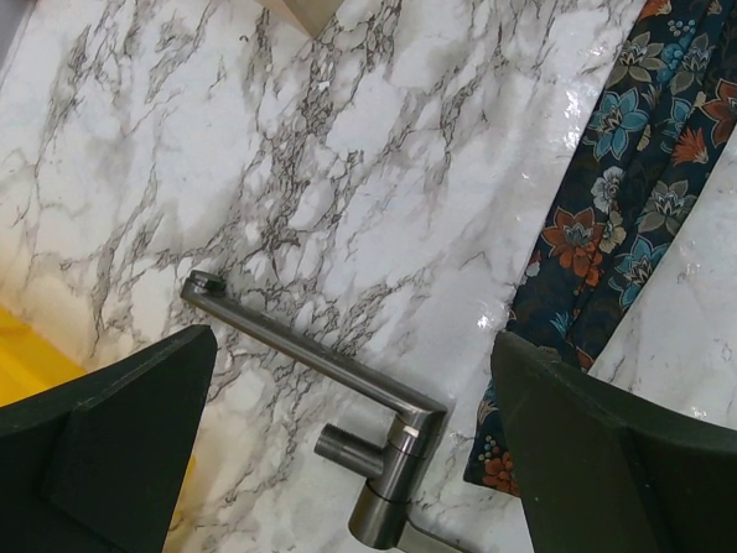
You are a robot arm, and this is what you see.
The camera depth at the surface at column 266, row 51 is 0.35 metres.
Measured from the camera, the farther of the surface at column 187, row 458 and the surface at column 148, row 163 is the surface at column 148, row 163.
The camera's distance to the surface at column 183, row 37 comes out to 0.37 metres.
